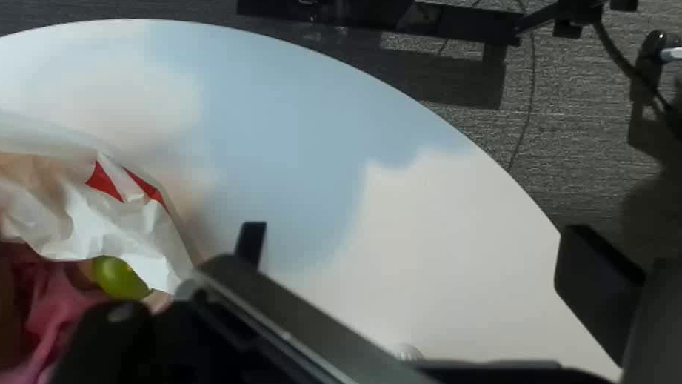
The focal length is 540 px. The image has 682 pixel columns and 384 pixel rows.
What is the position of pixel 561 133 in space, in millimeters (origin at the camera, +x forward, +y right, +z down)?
(1286, 511, -136)

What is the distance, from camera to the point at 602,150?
1290mm

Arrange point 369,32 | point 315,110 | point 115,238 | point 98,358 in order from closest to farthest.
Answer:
point 98,358, point 115,238, point 315,110, point 369,32

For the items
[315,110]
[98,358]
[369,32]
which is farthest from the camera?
[369,32]

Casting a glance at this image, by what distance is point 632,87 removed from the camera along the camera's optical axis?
1.272 meters

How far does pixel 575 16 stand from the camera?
453 millimetres

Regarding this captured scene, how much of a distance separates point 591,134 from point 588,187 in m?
0.123

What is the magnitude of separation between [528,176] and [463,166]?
2.811 ft

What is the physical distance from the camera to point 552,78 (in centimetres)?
126.9

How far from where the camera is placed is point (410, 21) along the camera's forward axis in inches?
47.90

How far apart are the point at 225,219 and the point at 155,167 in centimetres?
8.3

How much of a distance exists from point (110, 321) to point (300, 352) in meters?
0.037

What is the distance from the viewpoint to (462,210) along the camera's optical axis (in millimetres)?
515

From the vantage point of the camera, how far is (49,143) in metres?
0.423

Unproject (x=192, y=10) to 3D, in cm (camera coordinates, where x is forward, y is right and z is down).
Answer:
(124.4, -35.1, -42.7)

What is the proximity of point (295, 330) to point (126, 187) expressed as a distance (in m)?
0.395

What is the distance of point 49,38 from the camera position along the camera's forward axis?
486 millimetres

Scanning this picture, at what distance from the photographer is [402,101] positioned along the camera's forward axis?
50.0 centimetres

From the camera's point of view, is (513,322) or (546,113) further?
(546,113)

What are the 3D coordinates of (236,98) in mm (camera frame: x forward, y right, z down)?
(499, -98, -87)

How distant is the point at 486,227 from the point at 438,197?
5.3cm

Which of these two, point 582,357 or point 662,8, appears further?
point 662,8

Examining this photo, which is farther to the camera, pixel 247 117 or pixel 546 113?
pixel 546 113
